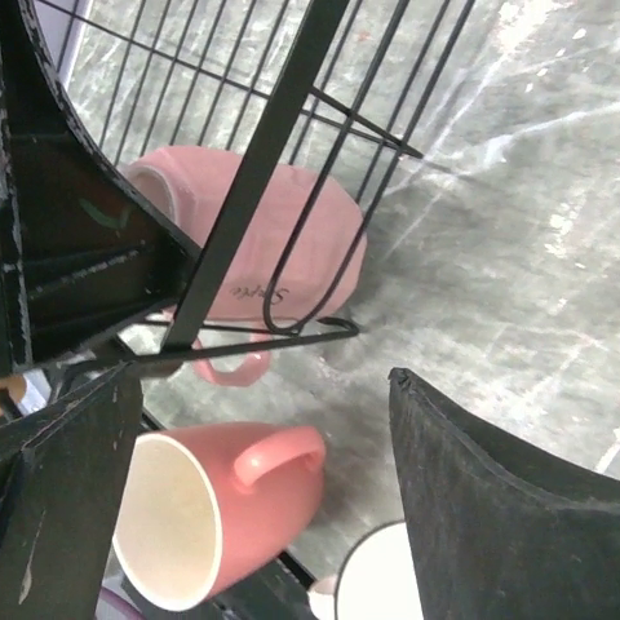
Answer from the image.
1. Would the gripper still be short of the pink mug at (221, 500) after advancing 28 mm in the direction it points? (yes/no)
no
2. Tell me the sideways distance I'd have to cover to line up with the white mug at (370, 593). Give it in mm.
48 mm right
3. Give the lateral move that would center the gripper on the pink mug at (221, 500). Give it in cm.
2.1 cm left
